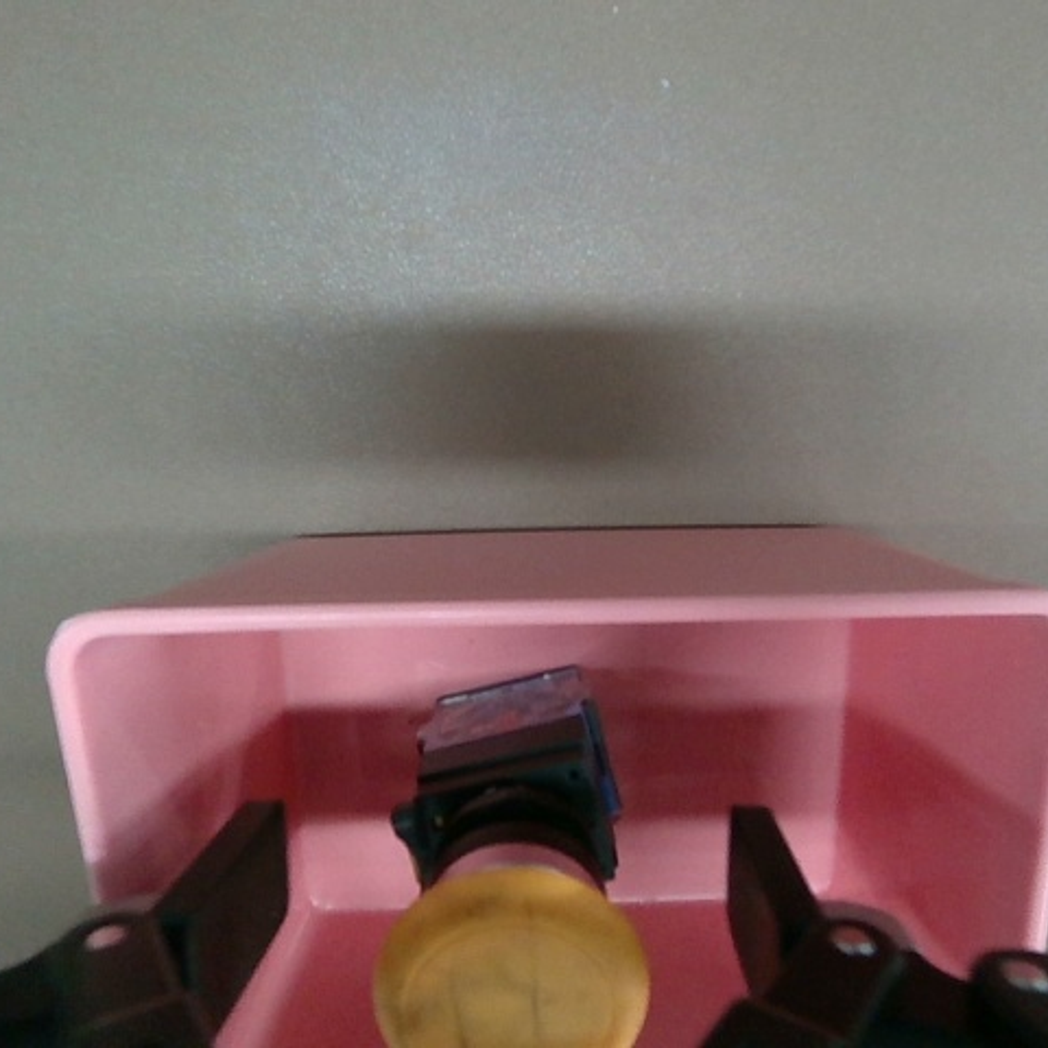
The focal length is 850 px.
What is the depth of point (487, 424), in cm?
18.1
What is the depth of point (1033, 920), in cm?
13.2
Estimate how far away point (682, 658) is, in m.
0.194
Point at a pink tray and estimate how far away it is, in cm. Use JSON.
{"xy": [854, 686], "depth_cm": 19.2}
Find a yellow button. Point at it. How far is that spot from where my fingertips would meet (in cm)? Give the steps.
Where the fingertips would meet: pixel (515, 835), depth ≈ 16.4 cm
Yellow button: pixel (509, 955), depth ≈ 11.2 cm
Forward = object depth − fingertip depth = 11.2 − 16.4 = -5.2 cm
Right of the fingertips ≈ 0.3 cm
Down from the fingertips ≈ -0.3 cm
Distance = √(forward² + right² + down²) = √((-5.2)² + 0.3² + (-0.3)²) = 5.2 cm
